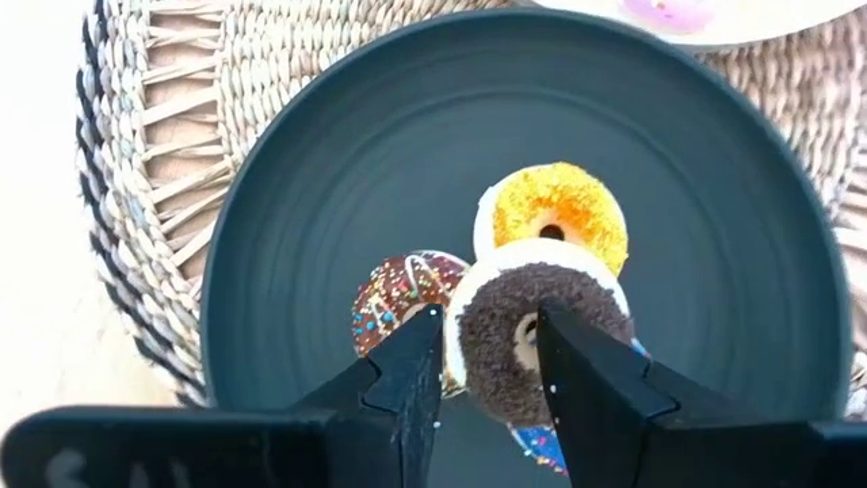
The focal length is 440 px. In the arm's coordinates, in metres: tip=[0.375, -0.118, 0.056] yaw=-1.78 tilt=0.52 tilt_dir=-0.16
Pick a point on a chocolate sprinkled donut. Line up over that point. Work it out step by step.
Chocolate sprinkled donut: at (393, 292)
Spot straight below the gripper: (477, 325)
Offset right in the image: about -0.025 m
Offset up in the image: about 0.010 m
Image right, in the arm's axes = (cos(yaw), sin(yaw)) = (cos(-1.78), sin(-1.78)) = (-0.208, -0.978)
Image up, in the arm's axes = (-sin(yaw), cos(yaw)) = (0.978, -0.208)
Move = offset right * image right + offset up * image up = -0.025 * (-0.208, -0.978) + 0.010 * (0.978, -0.208) = (0.015, 0.022) m
Target = tip + move = (0.375, -0.118) + (0.015, 0.022) = (0.390, -0.096) m
Distance to move = sqrt(0.015^2 + 0.022^2) = 0.027 m
Already lined up (within 0.02 m)? 0.027 >= 0.02, so no
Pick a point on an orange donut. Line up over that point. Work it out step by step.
Orange donut: at (549, 217)
Spot straight below the gripper: (477, 325)
Offset right in the image: about 0.025 m
Offset up in the image: about 0.033 m
Image right, in the arm's axes = (cos(yaw), sin(yaw)) = (cos(-1.78), sin(-1.78)) = (-0.208, -0.978)
Image up, in the arm's axes = (-sin(yaw), cos(yaw)) = (0.978, -0.208)
Move = offset right * image right + offset up * image up = 0.025 * (-0.208, -0.978) + 0.033 * (0.978, -0.208) = (0.027, -0.031) m
Target = tip + move = (0.375, -0.118) + (0.027, -0.031) = (0.402, -0.149) m
Distance to move = sqrt(0.027^2 + (-0.031)^2) = 0.041 m
Already lined up (within 0.02 m)? 0.041 >= 0.02, so no
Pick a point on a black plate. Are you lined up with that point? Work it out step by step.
Black plate: at (312, 204)
Spot straight below the gripper: (477, 325)
Offset right in the image: about -0.055 m
Offset up in the image: about 0.042 m
Image right, in the arm's axes = (cos(yaw), sin(yaw)) = (cos(-1.78), sin(-1.78)) = (-0.208, -0.978)
Image up, in the arm's axes = (-sin(yaw), cos(yaw)) = (0.978, -0.208)
Move = offset right * image right + offset up * image up = -0.055 * (-0.208, -0.978) + 0.042 * (0.978, -0.208) = (0.053, 0.045) m
Target = tip + move = (0.375, -0.118) + (0.053, 0.045) = (0.428, -0.073) m
Distance to move = sqrt(0.053^2 + 0.045^2) = 0.070 m
Lined up (within 0.02 m)? 0.070 >= 0.02, so no
